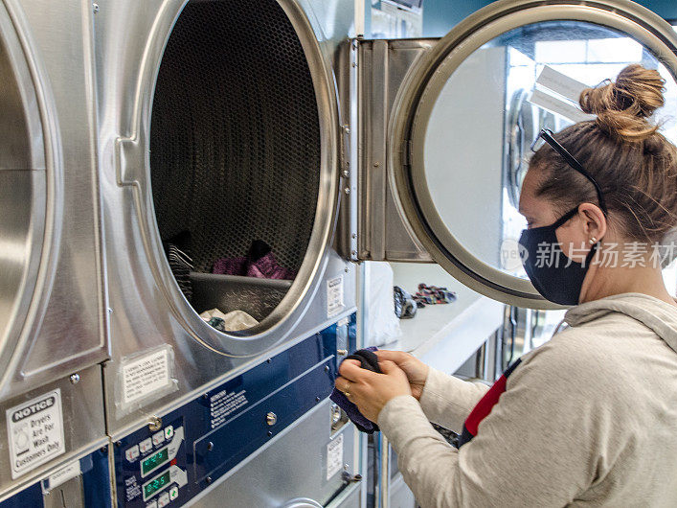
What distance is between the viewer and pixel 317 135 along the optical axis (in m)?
1.58

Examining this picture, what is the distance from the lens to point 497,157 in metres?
1.56

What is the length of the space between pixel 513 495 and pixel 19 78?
2.94 feet

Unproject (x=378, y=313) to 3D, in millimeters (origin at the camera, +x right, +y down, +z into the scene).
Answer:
(137, 204, 2153)

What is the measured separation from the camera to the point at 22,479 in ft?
2.66

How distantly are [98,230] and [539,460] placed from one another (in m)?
0.73

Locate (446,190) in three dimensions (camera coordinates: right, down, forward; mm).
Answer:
(265, -156, 1552)

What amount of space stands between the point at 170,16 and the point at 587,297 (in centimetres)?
87

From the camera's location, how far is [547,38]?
4.60 feet

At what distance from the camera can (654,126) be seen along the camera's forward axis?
1.08 m

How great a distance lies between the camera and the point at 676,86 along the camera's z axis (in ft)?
4.25

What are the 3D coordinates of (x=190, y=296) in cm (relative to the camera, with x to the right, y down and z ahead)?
(-37, 11, 157)

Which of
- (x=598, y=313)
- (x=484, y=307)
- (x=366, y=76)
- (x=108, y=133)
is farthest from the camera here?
(x=484, y=307)

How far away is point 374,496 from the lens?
2119 millimetres

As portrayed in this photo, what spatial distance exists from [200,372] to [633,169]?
825 millimetres

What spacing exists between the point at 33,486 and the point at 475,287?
41.0 inches

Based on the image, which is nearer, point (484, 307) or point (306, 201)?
point (306, 201)

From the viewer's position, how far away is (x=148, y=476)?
3.44 ft

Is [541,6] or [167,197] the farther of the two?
[167,197]

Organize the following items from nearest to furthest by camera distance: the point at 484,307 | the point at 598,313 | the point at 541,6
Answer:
the point at 598,313, the point at 541,6, the point at 484,307

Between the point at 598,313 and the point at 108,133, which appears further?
the point at 598,313

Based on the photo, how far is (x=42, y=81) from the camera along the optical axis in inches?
30.5

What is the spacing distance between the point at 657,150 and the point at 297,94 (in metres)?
0.86
